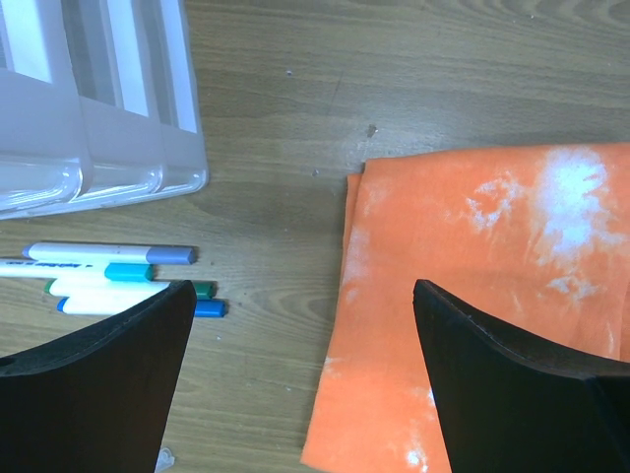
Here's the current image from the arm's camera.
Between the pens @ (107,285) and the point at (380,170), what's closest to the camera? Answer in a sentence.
Measured from the camera, the closer of the pens @ (107,285) and the point at (380,170) is the point at (380,170).

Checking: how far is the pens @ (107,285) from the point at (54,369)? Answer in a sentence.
The Euclidean distance from the pens @ (107,285) to the point at (54,369) measures 22.8cm.

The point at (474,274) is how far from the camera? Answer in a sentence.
Measured from the camera, the point at (474,274) is 23.6cm away.

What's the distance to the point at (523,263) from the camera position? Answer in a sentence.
The point at (523,263) has a depth from the camera of 23.3cm.

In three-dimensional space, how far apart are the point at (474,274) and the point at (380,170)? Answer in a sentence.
The straight-line distance between the point at (474,274) and the point at (380,170) is 8.6cm.

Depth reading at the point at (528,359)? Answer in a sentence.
The depth at the point at (528,359) is 7.4cm.

